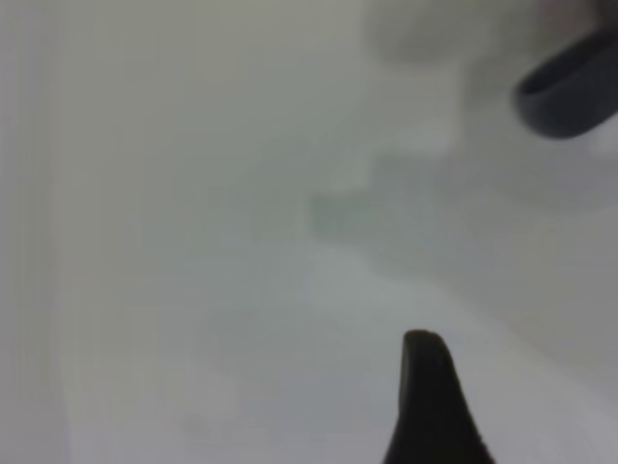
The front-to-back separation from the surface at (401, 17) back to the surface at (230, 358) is 78 mm.
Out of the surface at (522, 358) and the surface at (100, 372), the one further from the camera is the surface at (100, 372).
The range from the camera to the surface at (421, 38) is 233 mm.
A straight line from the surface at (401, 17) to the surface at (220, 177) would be 106 mm long.
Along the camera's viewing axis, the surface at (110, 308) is 320 mm out.
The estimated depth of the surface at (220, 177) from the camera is 276 mm.
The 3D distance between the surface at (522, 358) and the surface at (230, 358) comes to 144 mm.
